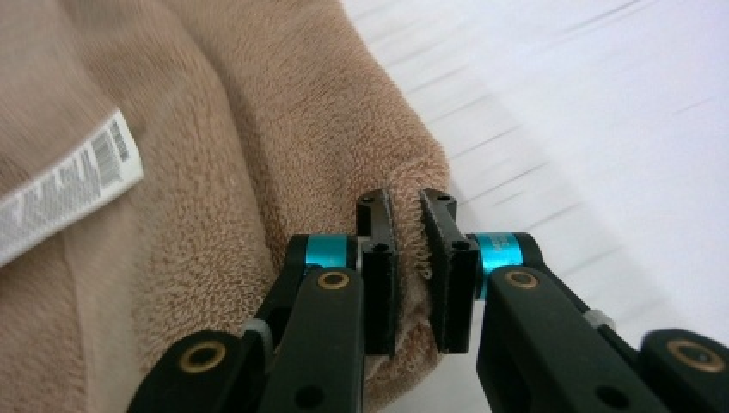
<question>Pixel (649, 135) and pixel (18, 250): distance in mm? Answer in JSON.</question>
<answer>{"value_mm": 243}</answer>
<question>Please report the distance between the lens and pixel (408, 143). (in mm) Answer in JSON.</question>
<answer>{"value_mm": 116}</answer>
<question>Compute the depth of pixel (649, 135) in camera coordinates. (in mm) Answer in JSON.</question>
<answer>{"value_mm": 147}</answer>
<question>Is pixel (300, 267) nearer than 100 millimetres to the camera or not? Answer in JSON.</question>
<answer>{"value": true}</answer>
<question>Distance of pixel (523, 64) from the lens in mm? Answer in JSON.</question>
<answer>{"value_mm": 169}</answer>
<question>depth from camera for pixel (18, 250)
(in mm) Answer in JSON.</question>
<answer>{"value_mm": 135}</answer>
